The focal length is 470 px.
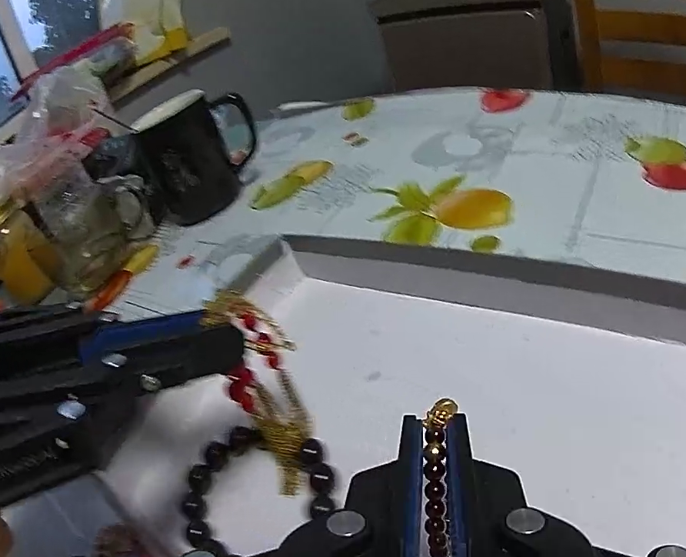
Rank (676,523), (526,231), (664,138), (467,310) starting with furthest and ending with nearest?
(664,138), (526,231), (467,310), (676,523)

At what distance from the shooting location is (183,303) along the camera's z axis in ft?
1.178

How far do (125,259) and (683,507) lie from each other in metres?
0.501

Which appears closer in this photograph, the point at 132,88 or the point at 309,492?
the point at 309,492

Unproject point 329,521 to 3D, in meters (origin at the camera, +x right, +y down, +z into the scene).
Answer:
(-0.004, 0.044, 0.078)

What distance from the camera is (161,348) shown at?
0.149m

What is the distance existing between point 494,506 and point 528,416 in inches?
4.70

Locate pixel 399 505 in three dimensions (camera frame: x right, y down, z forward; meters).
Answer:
(0.010, 0.043, 0.083)

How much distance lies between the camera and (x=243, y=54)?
3.679 feet

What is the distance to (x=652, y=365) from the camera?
6.93 inches

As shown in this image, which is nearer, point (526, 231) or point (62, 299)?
point (526, 231)

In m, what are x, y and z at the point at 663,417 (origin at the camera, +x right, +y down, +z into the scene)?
(0.130, 0.056, 0.157)

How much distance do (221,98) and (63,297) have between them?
0.278m

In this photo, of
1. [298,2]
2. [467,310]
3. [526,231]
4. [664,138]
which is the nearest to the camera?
[467,310]

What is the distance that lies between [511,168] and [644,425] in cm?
24.2

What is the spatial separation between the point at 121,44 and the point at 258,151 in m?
0.616

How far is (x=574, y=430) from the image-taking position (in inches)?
6.75

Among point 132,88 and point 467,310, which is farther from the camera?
point 132,88

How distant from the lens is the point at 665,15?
0.688 m

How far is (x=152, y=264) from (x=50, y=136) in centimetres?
25.9

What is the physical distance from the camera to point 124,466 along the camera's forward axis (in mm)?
228

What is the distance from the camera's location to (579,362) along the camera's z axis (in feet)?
0.635

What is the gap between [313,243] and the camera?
0.963 ft
